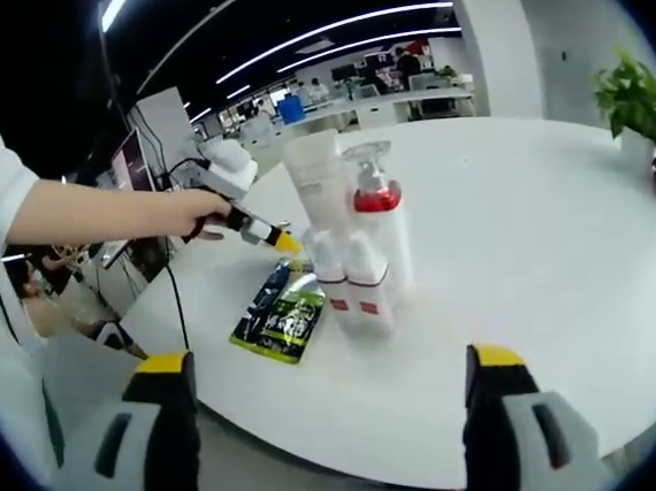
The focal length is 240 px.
[request] How far does point (216, 107) lie from the point of view of this shot?
[reply] Point (216, 107) sits 460.2 centimeters from the camera.
[request] If I'm looking through this camera, how far away is point (440, 161)?
[reply] Point (440, 161) has a depth from the camera of 51.7 centimeters.
[request] Is distance camera to point (269, 89) smaller than 250 centimeters? Answer yes or no.
[reply] no
[request] Guess how far point (460, 225) is from the lens.
[reply] The image puts point (460, 225) at a depth of 31.7 centimeters.
[request] At what distance from the camera does point (381, 370) appear?
[reply] Judging by eye, point (381, 370) is 19.7 centimeters from the camera.
[request] Measure how far point (460, 225) and point (226, 117) are from each other.
[reply] Point (226, 117) lies at a distance from point (460, 225) of about 595.5 centimeters.
